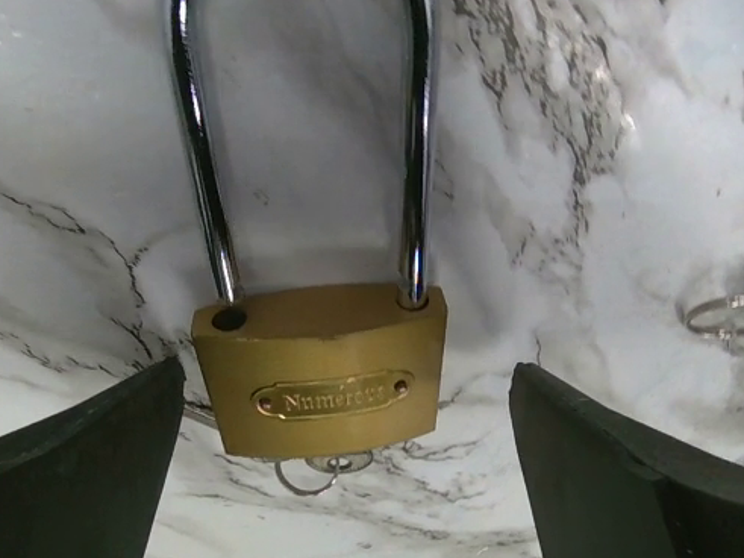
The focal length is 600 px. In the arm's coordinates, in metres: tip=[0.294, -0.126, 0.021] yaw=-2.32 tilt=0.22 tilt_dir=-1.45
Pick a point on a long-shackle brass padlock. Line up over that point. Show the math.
Long-shackle brass padlock: at (321, 370)
Spot straight below the gripper: (345, 377)
Error right in the image: about -0.006 m
Error up in the image: about 0.014 m
Image right, in the arm's axes = (cos(yaw), sin(yaw)) = (cos(-2.32), sin(-2.32)) = (-0.681, -0.732)
Image up, in the arm's axes = (-sin(yaw), cos(yaw)) = (0.732, -0.681)
Move = error right * image right + error up * image up = -0.006 * (-0.681, -0.732) + 0.014 * (0.732, -0.681) = (0.014, -0.005) m
Goal = tip + move = (0.294, -0.126) + (0.014, -0.005) = (0.308, -0.131) m
Distance to move = sqrt(0.014^2 + (-0.005)^2) = 0.015 m
Already lined up (within 0.02 m)? 0.015 < 0.02, so yes
